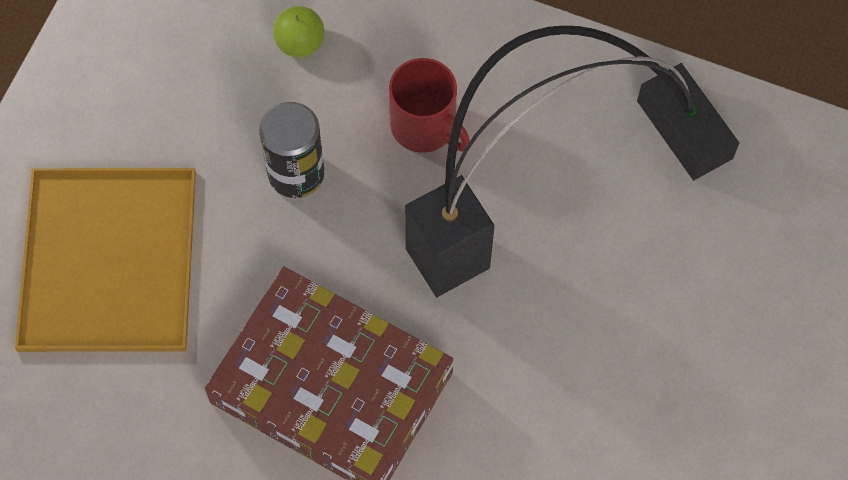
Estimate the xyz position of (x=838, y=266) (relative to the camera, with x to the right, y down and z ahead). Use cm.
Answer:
(47.1, 3.0, 193.8)

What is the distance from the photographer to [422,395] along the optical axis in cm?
181.9

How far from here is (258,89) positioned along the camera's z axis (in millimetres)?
2021

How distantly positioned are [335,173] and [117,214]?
0.254m

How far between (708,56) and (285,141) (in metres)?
1.219

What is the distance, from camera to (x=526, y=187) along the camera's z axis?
77.72 inches

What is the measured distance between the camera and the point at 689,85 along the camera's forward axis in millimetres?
1972

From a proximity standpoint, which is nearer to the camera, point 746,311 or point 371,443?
point 371,443

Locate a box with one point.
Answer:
[329, 379]

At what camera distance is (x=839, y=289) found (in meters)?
1.928

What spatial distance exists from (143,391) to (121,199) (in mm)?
233

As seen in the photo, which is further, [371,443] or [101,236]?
[101,236]

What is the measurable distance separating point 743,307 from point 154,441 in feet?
2.200

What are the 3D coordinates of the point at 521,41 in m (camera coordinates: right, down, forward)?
(0.101, -0.205, 1.763)

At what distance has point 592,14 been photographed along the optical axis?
291.3cm

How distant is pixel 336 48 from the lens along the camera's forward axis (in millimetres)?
2043

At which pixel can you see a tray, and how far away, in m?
[107, 260], 1.934 m

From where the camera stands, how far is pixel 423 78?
1977 mm
